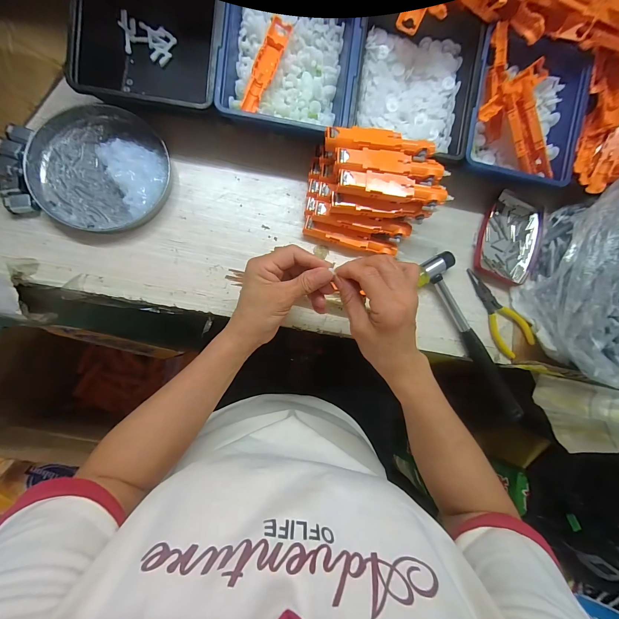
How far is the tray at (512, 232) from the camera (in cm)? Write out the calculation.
Edge pixels: (524, 201), (492, 278)
Physical size ≈ 11.5 cm
Size in pixels = √((524 − 492)² + (278 − 201)²) = 83 px
Focal length ≈ 290 px
Distance from the camera = focal length × physical size / size in pixels = 290 × 11.5 / 83 = 40.2 cm
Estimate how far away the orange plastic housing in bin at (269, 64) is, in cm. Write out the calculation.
Edge pixels: (282, 19), (244, 111)
Physical size ≈ 11.3 cm
Size in pixels = √((282 − 244)² + (111 − 19)²) = 100 px
Distance from the camera = focal length × physical size / size in pixels = 290 × 11.3 / 100 = 32.8 cm
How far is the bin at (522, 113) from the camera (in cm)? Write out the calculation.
Edge pixels: (544, 38), (514, 175)
Physical size ≈ 18.2 cm
Size in pixels = √((544 − 514)² + (175 − 38)²) = 140 px
Distance from the camera = focal length × physical size / size in pixels = 290 × 18.2 / 140 = 37.7 cm
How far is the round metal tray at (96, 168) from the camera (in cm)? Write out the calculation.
Edge pixels: (23, 168), (171, 168)
Physical size ≈ 16.8 cm
Size in pixels = 171 − 23 = 148 px
Distance from the camera = focal length × physical size / size in pixels = 290 × 16.8 / 148 = 32.9 cm
